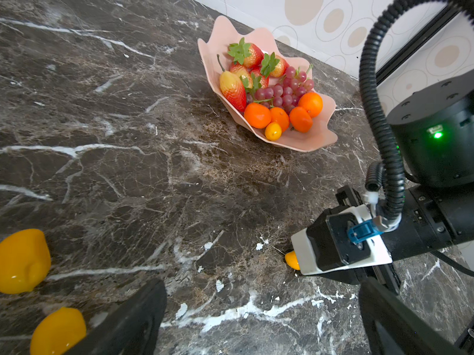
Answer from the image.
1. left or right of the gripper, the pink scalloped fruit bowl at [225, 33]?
I'm going with left.
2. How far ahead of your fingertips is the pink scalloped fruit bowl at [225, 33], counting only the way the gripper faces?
Close to 31.7 centimetres.
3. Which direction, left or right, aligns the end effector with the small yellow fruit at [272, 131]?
Right!
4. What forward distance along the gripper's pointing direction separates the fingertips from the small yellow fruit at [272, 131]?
I'd say 23.5 centimetres.
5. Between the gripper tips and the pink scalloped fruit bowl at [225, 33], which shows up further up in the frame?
In the frame, the pink scalloped fruit bowl at [225, 33] appears further up.
